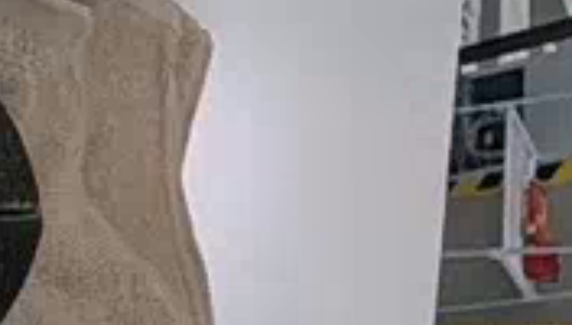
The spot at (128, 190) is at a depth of 30 centimetres.
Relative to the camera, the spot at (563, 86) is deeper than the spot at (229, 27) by 218 centimetres.
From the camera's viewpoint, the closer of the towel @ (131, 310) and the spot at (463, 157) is the towel @ (131, 310).
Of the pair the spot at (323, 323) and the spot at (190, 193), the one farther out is the spot at (323, 323).
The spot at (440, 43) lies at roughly 74 centimetres from the camera.
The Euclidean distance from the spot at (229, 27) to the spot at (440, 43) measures 37 centimetres.
